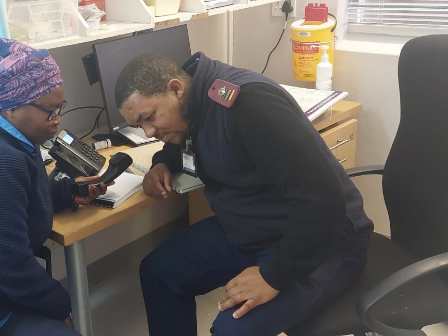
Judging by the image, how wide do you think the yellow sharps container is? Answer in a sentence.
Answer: I'd estimate 0.18 metres.
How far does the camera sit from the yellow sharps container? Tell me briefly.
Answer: Close to 3.25 metres.
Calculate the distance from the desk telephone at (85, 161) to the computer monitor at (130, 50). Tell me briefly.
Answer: Somewhere around 0.54 metres.
